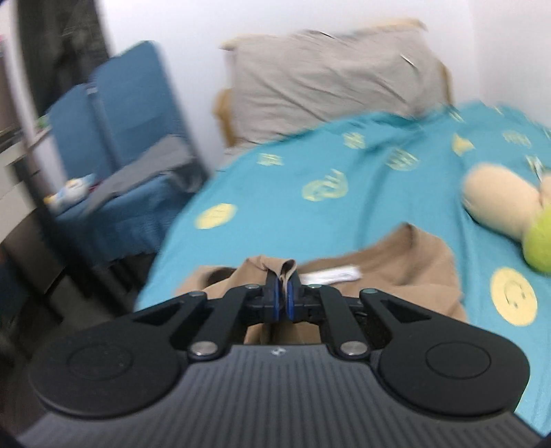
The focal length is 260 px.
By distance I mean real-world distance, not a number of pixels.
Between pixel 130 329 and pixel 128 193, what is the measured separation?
0.734 m

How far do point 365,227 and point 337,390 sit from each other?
24.9 cm

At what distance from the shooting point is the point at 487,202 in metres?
0.224

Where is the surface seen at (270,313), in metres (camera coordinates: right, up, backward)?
(-0.004, -0.034, -0.090)

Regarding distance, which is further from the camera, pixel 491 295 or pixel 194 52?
pixel 194 52

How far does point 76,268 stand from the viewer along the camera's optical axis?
45.9cm

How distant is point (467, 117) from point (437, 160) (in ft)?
1.030

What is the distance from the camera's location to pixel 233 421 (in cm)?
3.7

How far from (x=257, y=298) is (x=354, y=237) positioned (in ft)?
0.627

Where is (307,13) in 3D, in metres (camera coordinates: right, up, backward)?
(0.086, 0.675, -0.639)

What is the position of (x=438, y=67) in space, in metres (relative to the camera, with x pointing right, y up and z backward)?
(0.524, 0.504, -0.621)

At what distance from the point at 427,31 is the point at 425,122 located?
1.541ft

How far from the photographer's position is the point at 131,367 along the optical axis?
1.80 inches

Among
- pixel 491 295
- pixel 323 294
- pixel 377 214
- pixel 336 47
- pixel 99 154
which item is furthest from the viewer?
pixel 99 154

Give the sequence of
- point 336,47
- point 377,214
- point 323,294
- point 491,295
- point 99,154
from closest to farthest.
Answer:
1. point 323,294
2. point 491,295
3. point 377,214
4. point 336,47
5. point 99,154

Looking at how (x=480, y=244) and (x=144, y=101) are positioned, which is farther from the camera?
(x=144, y=101)

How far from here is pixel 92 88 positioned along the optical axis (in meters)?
0.765

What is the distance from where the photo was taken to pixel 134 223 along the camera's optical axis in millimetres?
746

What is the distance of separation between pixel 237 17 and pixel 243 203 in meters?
0.704

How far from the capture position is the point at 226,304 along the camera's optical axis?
3.17 inches

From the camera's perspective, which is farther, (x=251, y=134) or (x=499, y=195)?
(x=251, y=134)

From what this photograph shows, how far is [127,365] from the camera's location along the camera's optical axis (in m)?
0.046

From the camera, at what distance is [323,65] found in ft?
2.024
